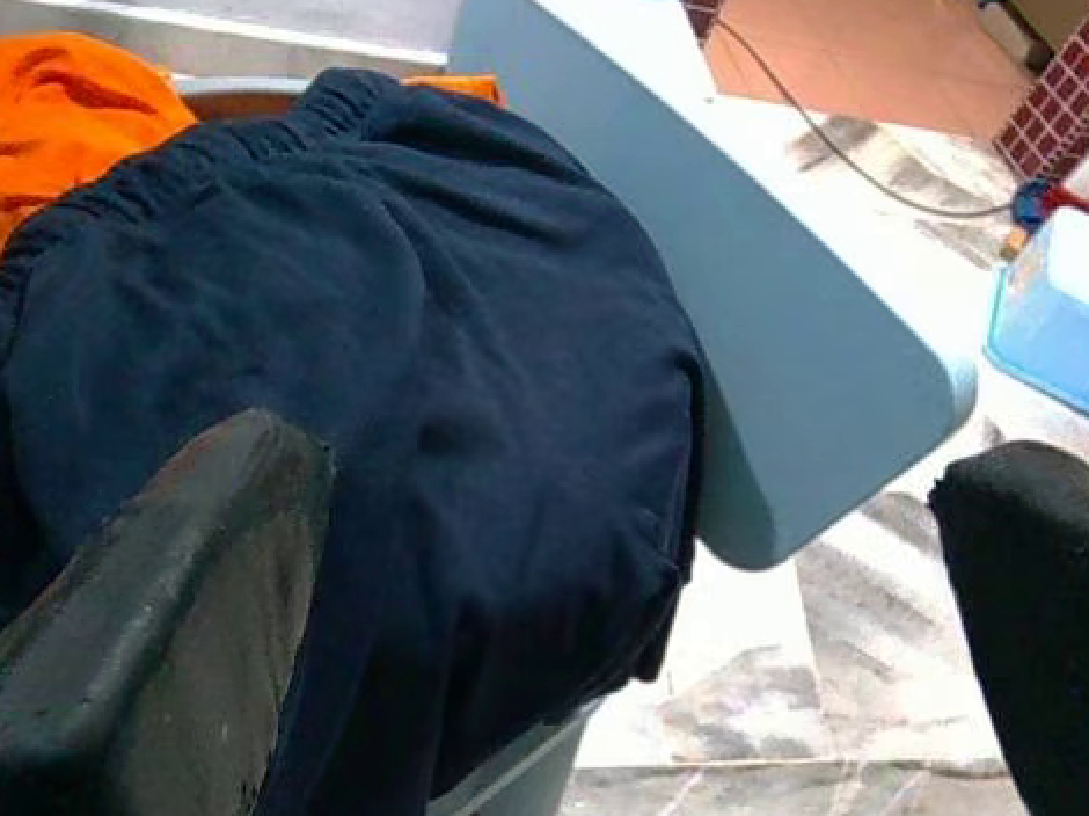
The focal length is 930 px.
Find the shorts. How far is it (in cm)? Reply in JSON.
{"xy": [357, 406], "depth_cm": 33.0}
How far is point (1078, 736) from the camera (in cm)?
7.8
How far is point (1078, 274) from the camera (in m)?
1.460
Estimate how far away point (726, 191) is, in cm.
47.8
